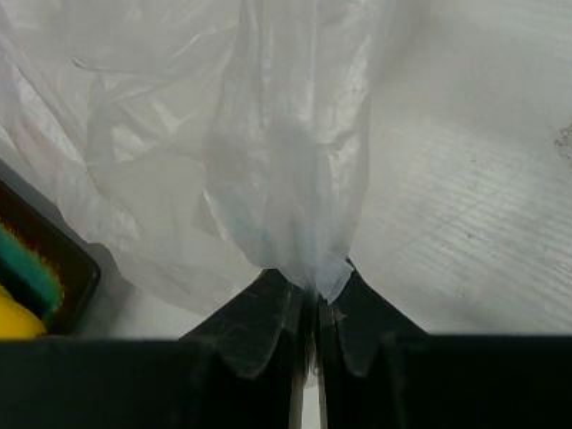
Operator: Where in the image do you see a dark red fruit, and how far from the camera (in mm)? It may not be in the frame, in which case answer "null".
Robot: null
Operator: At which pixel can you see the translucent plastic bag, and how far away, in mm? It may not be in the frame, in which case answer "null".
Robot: (215, 42), 259 millimeters
